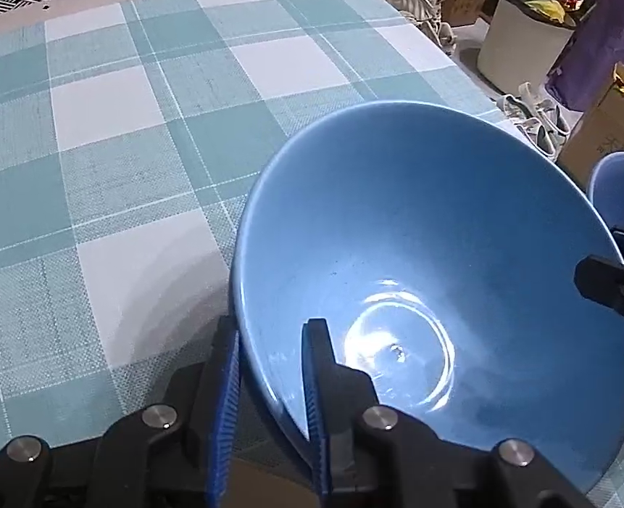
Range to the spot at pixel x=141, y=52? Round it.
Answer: Looks like 35 centimeters.
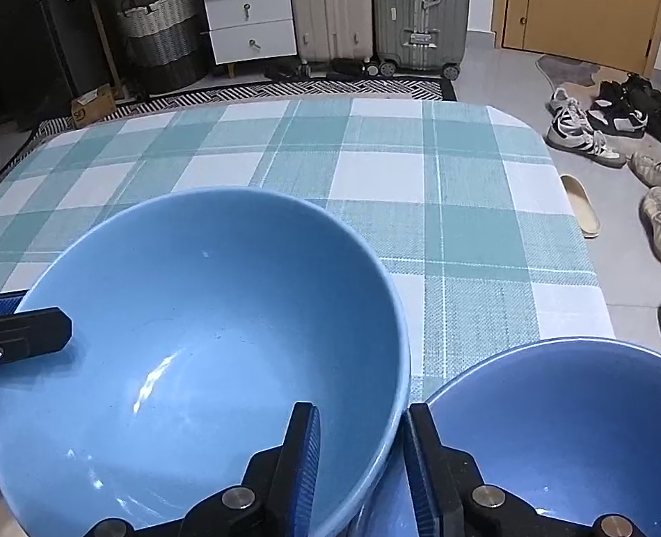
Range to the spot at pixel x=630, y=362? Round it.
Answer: Looks like 14 centimeters.
